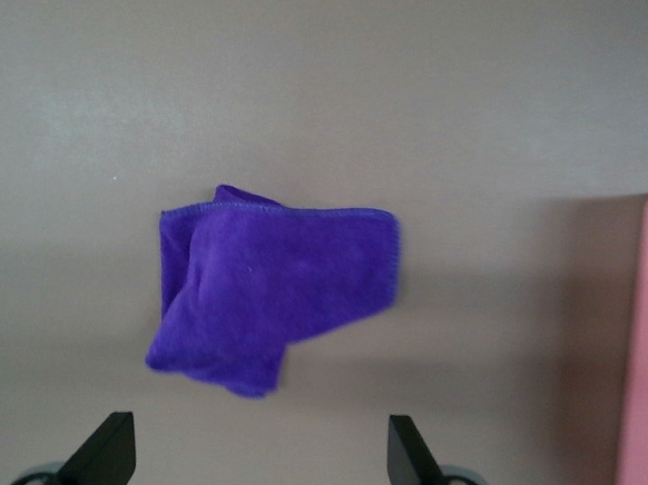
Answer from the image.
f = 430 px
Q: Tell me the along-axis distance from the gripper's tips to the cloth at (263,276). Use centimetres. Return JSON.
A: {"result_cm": 12.2}
